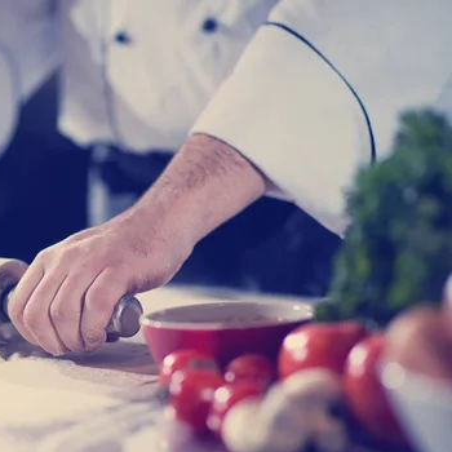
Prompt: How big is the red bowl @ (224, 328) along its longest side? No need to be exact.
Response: 5 in

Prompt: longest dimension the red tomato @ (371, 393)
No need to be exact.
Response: 3 in

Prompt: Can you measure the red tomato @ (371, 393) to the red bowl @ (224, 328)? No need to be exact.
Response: 8 in

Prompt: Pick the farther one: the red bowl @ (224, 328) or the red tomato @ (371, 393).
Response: the red bowl

